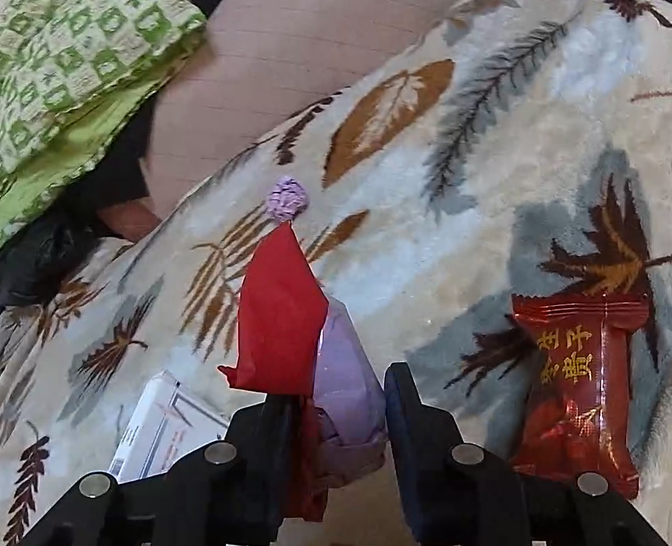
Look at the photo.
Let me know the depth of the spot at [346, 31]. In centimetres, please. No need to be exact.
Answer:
44 centimetres
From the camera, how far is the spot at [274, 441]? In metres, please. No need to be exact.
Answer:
0.08 metres
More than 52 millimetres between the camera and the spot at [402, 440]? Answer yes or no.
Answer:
Yes
